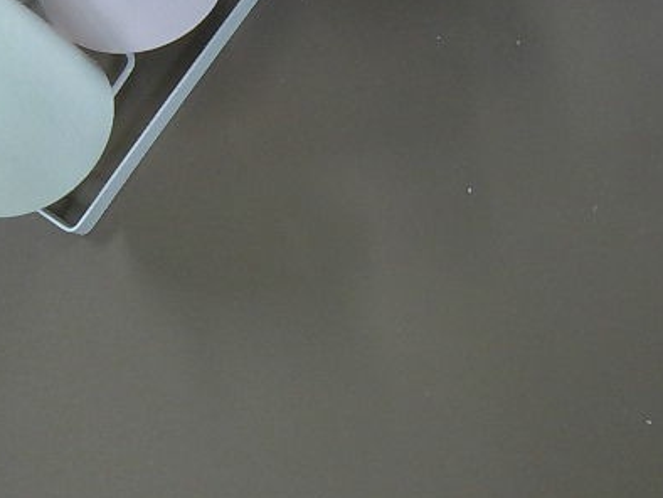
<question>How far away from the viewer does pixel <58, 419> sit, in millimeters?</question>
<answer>Somewhere near 381 mm.</answer>
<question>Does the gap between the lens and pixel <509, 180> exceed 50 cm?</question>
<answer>No</answer>
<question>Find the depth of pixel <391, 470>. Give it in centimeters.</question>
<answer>Approximately 36.2 cm.</answer>
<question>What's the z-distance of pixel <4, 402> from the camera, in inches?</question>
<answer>It's roughly 15.1 in from the lens.</answer>
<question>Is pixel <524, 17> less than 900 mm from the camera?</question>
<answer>Yes</answer>
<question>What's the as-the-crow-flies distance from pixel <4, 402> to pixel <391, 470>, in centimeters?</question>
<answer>~18.5 cm</answer>
